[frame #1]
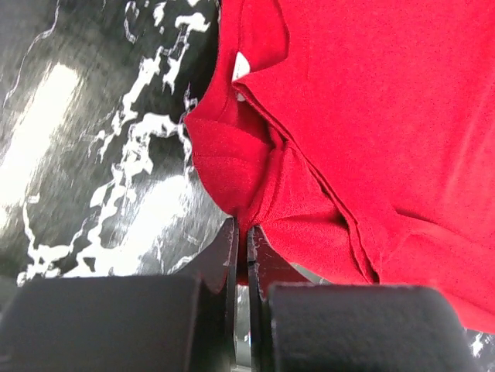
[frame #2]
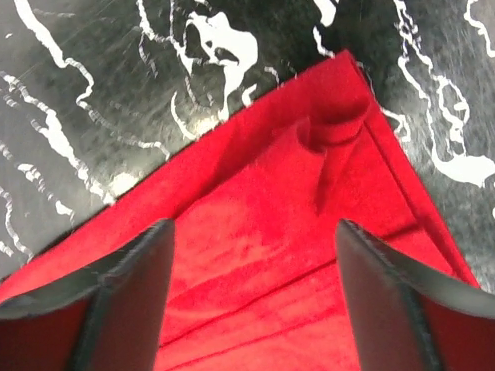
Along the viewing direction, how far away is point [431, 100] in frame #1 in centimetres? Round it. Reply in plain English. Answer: It's about 28cm away.
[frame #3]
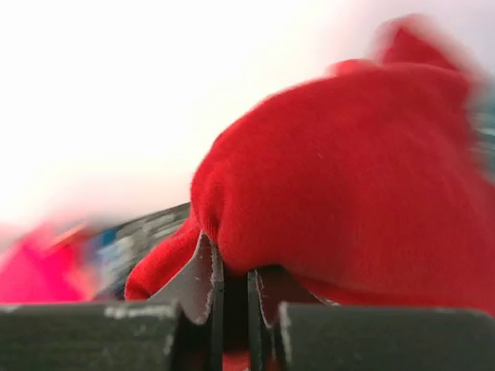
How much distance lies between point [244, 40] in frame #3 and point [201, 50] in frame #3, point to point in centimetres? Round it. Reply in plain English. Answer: It comes to 5cm.
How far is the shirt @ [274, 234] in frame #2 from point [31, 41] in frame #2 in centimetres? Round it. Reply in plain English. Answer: Roughly 17cm.
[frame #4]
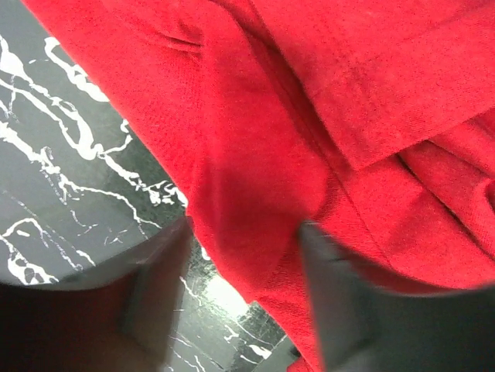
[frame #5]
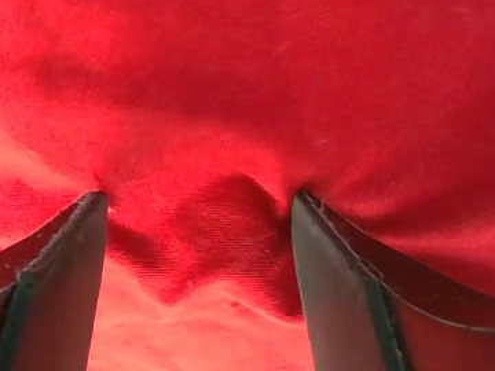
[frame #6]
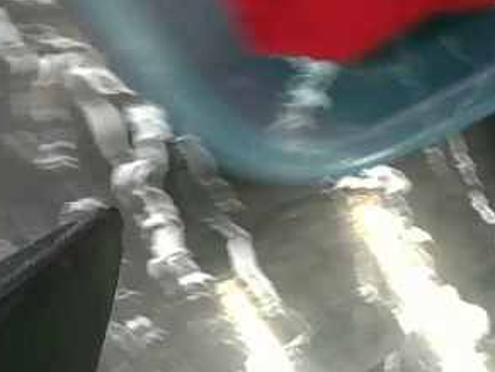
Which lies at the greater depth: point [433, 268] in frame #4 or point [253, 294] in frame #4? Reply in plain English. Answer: It would be point [253, 294] in frame #4.
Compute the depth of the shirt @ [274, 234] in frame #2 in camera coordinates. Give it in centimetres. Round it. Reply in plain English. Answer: It's roughly 22cm from the lens.
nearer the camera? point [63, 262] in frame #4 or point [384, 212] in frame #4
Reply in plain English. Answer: Point [384, 212] in frame #4 sits closer.
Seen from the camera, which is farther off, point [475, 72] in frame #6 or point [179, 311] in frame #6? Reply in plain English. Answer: point [179, 311] in frame #6
